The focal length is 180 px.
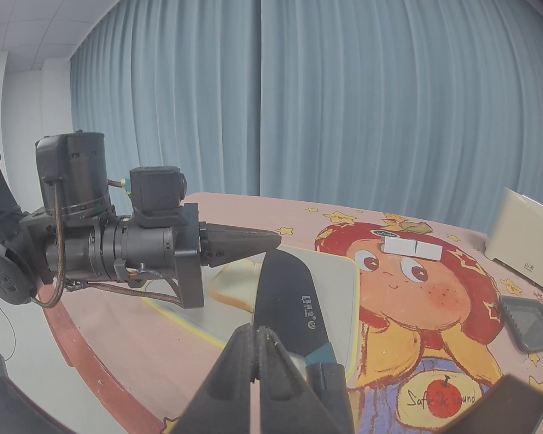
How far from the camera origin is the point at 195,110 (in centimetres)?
106.1

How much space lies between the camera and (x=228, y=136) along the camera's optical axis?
1048 millimetres

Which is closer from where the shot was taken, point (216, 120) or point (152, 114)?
point (216, 120)

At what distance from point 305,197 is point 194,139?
838 mm

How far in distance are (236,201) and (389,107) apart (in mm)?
872

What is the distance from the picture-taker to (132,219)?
0.398ft

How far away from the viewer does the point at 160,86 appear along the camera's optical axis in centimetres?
106.7

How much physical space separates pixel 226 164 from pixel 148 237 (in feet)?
3.54

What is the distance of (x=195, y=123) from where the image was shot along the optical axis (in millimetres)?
1096

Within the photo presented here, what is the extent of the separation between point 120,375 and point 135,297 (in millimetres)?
105

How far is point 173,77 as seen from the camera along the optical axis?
0.99 m

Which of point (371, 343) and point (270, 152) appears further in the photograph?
point (270, 152)

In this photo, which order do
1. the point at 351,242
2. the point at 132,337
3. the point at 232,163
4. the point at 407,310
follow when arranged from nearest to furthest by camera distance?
the point at 132,337 < the point at 407,310 < the point at 351,242 < the point at 232,163

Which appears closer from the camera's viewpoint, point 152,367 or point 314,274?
point 152,367

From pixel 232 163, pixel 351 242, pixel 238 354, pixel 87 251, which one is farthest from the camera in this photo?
pixel 232 163

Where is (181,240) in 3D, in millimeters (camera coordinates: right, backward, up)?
(-58, -109, -14)

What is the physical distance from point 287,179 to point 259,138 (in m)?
0.29

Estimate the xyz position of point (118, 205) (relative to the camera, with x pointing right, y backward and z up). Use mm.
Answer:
(-1760, -1719, 170)

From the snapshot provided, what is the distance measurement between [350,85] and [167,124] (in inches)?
48.62

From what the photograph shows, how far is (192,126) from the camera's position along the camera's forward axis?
1140mm

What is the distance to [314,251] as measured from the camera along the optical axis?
11.56 inches

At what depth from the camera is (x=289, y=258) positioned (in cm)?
24.9

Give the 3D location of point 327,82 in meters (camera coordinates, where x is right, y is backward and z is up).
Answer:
(0.303, -0.834, 0.711)
